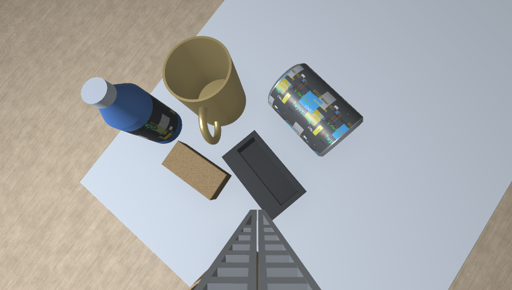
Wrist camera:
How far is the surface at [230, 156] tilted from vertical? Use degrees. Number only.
90
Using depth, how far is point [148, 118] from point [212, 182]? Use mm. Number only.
118
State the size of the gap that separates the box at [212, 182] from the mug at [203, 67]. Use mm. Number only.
27
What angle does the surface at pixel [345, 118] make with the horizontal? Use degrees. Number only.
12
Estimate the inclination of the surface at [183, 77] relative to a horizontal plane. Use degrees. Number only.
90
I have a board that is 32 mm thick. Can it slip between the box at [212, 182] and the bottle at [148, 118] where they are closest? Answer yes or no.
no
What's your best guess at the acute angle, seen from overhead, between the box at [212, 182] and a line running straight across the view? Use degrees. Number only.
34
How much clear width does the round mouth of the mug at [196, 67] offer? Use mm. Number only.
79
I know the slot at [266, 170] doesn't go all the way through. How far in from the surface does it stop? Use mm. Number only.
23
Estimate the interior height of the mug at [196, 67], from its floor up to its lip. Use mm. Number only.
99
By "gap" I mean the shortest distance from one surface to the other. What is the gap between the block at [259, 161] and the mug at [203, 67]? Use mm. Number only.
23
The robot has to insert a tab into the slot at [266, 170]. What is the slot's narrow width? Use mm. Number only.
27
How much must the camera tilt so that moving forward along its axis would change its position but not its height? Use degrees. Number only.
77
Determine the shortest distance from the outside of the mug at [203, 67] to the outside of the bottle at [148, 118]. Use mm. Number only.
30
